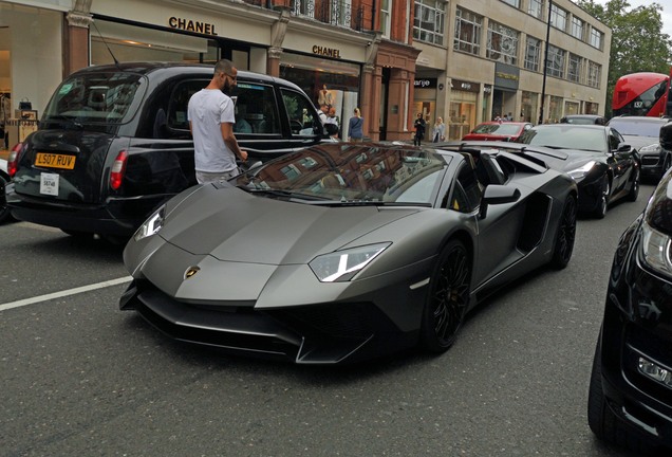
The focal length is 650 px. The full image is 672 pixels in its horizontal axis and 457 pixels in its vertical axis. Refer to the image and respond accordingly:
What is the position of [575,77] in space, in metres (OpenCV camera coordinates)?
(23.93, -15.05, 64.94)

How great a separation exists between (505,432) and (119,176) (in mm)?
4122

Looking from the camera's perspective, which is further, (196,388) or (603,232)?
(603,232)

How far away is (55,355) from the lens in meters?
3.73

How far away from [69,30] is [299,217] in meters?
14.2

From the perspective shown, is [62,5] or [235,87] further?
[62,5]

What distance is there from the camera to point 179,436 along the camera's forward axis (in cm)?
286

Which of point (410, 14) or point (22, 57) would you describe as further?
point (410, 14)

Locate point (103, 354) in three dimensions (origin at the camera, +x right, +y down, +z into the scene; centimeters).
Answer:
(-135, 73, 375)

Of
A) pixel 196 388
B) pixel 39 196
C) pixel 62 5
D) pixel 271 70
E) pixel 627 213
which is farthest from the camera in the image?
pixel 271 70

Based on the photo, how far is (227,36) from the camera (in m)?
20.4

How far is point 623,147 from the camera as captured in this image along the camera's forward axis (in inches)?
444

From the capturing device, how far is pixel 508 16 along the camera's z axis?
46.6 m

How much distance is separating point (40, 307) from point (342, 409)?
2595 mm

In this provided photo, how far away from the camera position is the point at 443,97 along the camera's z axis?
38.1 meters

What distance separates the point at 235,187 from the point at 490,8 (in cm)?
4294

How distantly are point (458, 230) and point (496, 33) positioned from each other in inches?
1760

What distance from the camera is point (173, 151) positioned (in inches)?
249

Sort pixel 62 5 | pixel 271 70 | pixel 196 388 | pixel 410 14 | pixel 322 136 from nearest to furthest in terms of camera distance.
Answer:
pixel 196 388 < pixel 322 136 < pixel 62 5 < pixel 271 70 < pixel 410 14

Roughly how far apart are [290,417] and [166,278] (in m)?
1.07

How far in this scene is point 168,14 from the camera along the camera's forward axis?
1844 cm

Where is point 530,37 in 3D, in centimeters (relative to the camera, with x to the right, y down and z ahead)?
(1546, -1512, 5150)

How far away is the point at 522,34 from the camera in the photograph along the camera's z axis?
4916 cm
